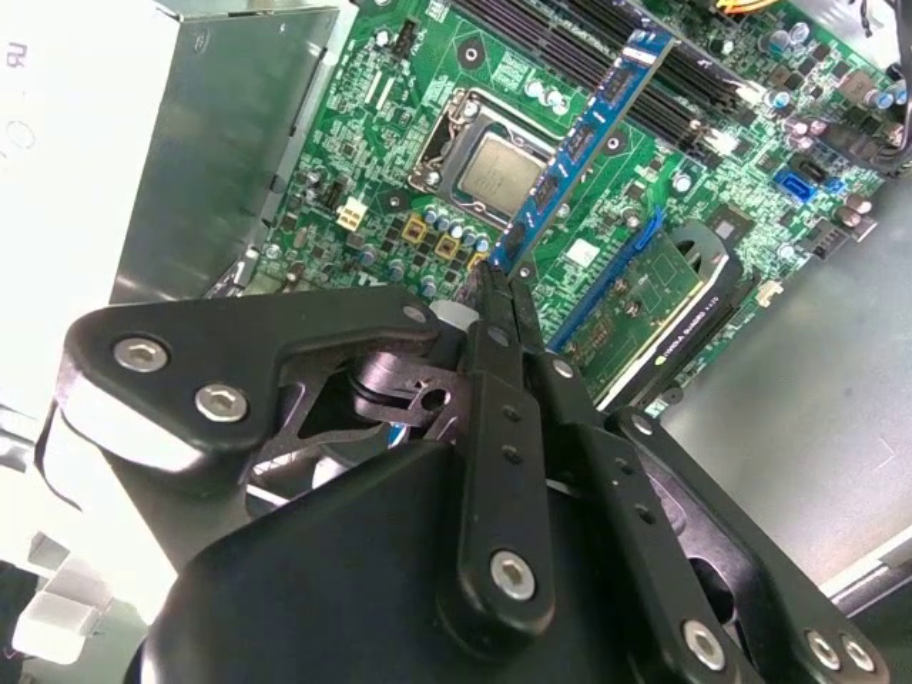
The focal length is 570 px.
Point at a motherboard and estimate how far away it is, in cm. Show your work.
Position in the image: (717, 188)
Edges: (329, 86), (835, 251)
Span in the image = √((835 − 329)² + (251 − 86)²) = 532 px
True span ≈ 25.1 cm
Distance from the camera = focal length × true span / span in the image = 570 × 25.1 / 532 = 26.9 cm
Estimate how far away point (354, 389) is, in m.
0.11
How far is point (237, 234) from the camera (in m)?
0.27
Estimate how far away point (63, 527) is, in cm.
8.5
